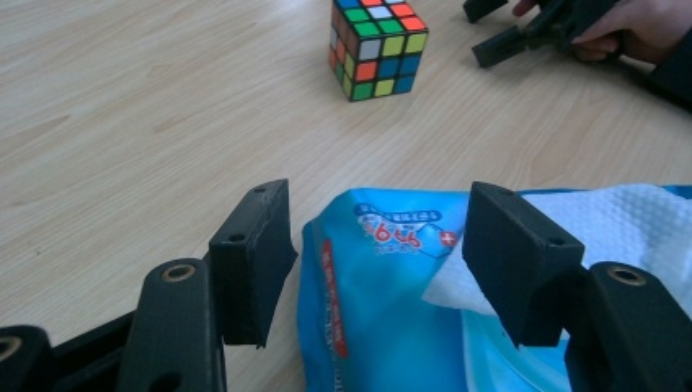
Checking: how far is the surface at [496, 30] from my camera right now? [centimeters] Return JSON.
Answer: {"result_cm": 36.7}
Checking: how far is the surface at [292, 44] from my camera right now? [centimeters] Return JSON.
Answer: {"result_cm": 32.1}
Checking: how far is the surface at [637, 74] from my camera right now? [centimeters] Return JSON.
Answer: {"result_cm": 34.7}
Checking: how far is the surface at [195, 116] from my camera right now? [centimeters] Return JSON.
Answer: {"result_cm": 26.2}
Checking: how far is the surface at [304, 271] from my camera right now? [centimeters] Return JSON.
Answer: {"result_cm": 17.7}
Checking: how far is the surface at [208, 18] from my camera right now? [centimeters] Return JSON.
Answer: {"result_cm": 33.2}
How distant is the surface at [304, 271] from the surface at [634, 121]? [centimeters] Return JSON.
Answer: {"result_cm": 31.8}
